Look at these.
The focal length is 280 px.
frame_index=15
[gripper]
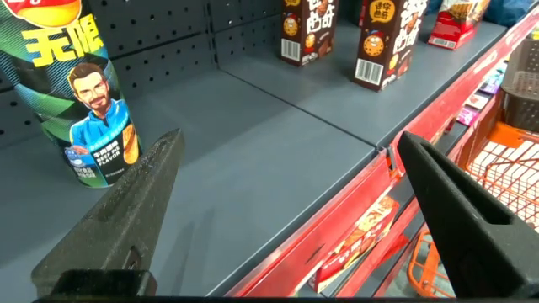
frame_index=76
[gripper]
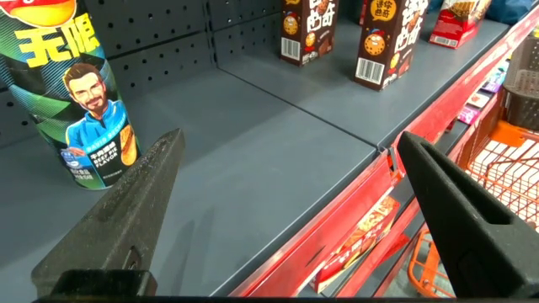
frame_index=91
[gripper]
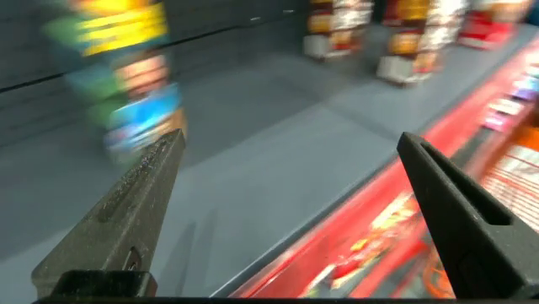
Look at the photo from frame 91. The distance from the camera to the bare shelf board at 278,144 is 0.28 meters.
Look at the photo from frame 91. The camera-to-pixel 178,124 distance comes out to 0.27 meters.
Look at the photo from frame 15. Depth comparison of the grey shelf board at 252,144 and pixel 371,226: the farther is pixel 371,226.
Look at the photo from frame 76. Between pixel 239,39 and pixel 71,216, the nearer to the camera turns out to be pixel 71,216.
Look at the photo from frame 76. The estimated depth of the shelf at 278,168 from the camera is 0.25 meters.
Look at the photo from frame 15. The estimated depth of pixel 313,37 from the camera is 0.43 meters.
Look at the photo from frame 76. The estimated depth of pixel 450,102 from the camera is 0.36 meters.
